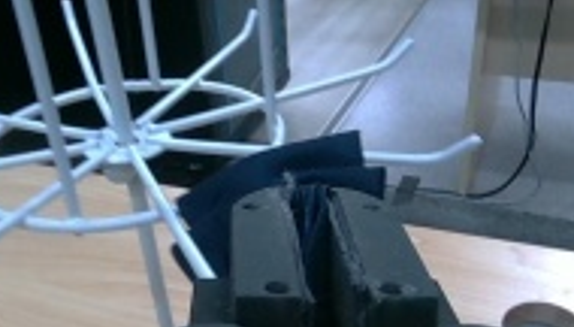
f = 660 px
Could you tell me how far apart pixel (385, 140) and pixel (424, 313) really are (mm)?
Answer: The distance is about 1893 millimetres.
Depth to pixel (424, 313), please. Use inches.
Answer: Somewhere near 3.0 inches.
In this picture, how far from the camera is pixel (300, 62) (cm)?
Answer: I'd say 250.4 centimetres.
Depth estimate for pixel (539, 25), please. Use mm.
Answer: About 1412 millimetres.
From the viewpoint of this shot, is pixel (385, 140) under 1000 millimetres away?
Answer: No
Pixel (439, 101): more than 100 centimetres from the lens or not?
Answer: Yes
